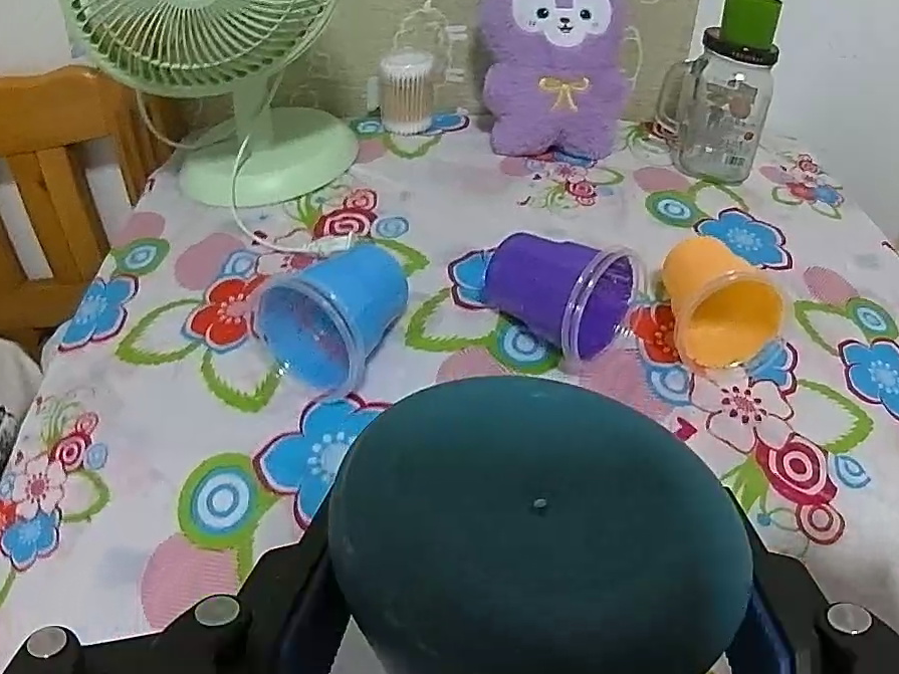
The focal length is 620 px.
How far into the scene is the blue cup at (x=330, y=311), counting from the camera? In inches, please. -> It's about 12.0 in away.
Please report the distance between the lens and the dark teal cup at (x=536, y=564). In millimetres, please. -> About 74 mm from the camera.
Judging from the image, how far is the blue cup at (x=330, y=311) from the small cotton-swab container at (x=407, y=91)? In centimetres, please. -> approx 34.9 cm
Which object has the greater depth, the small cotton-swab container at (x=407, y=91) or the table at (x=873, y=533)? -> The farther one is the small cotton-swab container.
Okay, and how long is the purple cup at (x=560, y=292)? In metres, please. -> Best guess, 0.096 m.
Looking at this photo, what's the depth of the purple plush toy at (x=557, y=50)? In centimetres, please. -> The depth is 51.5 cm.
